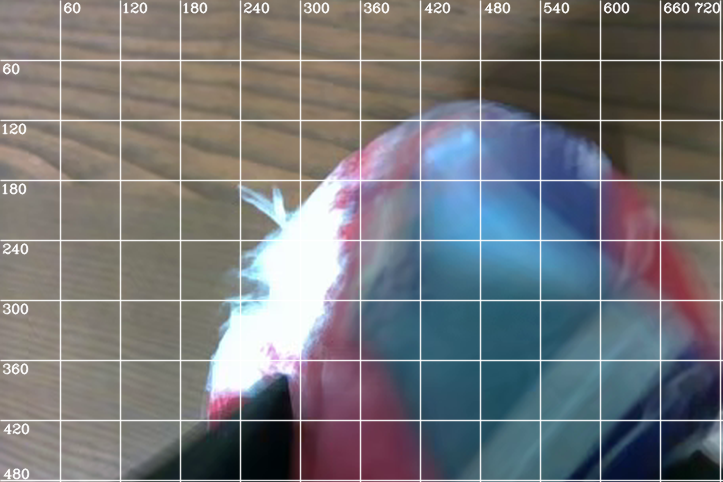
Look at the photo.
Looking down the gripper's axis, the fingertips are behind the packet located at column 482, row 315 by 0.6 centimeters.
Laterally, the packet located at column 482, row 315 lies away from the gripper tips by 0.9 centimeters to the right.
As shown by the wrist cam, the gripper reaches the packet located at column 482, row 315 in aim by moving up.
